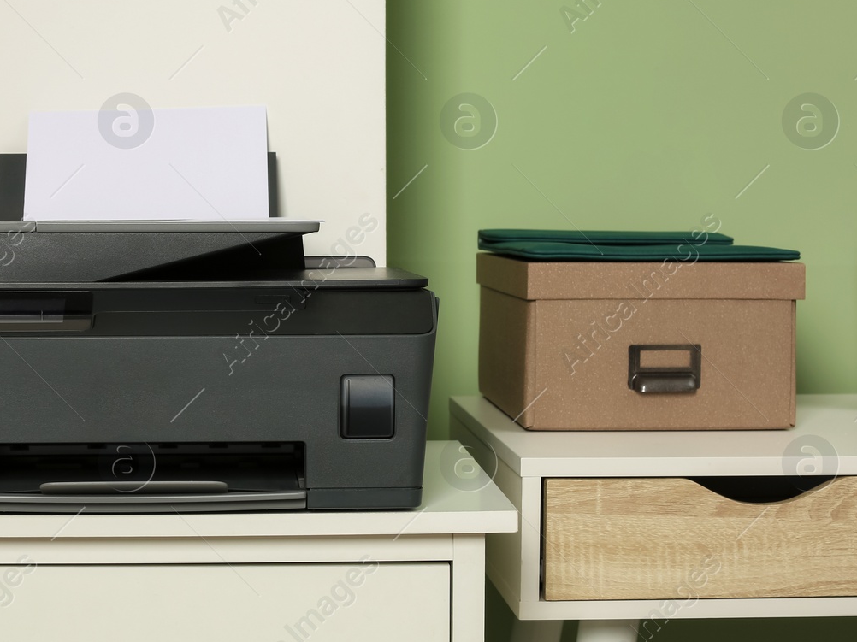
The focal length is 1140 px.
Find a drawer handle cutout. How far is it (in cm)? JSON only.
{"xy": [760, 488], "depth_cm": 87.5}
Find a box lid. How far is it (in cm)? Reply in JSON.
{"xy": [640, 277], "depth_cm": 94.3}
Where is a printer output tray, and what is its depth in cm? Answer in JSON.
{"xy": [139, 484], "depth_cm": 77.4}
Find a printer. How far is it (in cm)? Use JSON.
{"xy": [106, 372], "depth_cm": 75.6}
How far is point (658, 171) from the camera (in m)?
1.178
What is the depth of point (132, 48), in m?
1.034
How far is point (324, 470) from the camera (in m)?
0.769
